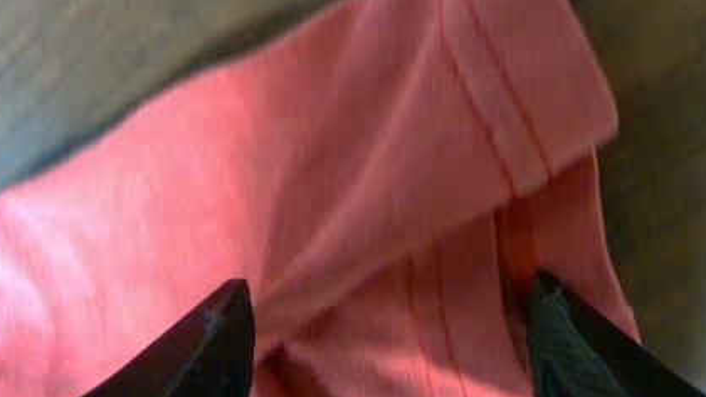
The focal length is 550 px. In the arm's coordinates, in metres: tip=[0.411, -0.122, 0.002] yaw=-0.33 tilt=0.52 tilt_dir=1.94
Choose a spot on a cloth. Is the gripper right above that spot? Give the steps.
Cloth: at (363, 165)
Where the gripper would land: (398, 308)
Offset right in the image ≈ -0.008 m
Offset up in the image ≈ 0.026 m
Image right, in the arm's axes = (cos(yaw), sin(yaw)) = (cos(-0.33), sin(-0.33)) = (0.946, -0.324)
Image up, in the arm's axes = (-sin(yaw), cos(yaw)) = (0.324, 0.946)
Move = offset right × image right + offset up × image up = -0.008 × (0.946, -0.324) + 0.026 × (0.324, 0.946) = (0.001, 0.027) m
Target = tip + move = (0.411, -0.122) + (0.001, 0.027) = (0.412, -0.095) m
Distance to move = √(0.001² + 0.027²) = 0.027 m
Lined up (within 0.02 m)? 0.027 ≥ 0.02, so no
